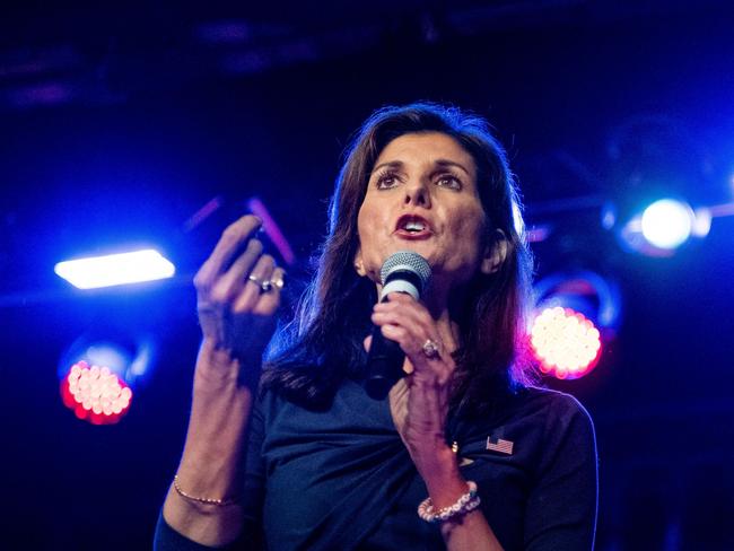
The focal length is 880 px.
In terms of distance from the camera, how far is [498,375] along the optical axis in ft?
6.64

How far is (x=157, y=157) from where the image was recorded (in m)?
4.26

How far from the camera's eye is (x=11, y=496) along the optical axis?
5.09m

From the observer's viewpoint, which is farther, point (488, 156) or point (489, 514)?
point (488, 156)

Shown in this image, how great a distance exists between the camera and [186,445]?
1.65 metres

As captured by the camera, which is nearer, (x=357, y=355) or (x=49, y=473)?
(x=357, y=355)

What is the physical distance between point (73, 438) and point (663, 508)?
327cm

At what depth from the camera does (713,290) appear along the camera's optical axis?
452 centimetres

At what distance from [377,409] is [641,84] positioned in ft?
8.31

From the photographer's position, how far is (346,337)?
2.22 metres

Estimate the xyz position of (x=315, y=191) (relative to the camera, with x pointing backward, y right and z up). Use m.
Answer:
(-4.25, -0.25, 0.41)

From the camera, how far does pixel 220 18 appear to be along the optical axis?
4027 mm

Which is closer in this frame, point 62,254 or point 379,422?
point 379,422

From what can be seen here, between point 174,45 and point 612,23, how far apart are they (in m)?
2.00

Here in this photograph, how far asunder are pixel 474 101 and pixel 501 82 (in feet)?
0.50

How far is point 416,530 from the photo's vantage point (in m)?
1.74

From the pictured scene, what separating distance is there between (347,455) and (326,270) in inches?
24.5

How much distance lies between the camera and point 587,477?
185 centimetres

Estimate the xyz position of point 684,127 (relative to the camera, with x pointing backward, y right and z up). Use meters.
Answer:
(-3.90, 1.41, 0.66)

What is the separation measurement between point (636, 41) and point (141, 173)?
2391mm

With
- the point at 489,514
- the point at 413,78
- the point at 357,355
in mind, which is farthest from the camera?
the point at 413,78

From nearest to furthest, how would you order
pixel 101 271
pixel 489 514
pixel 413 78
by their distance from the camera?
1. pixel 489 514
2. pixel 413 78
3. pixel 101 271

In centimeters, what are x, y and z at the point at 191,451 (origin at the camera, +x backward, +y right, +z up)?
(-163, -33, -33)
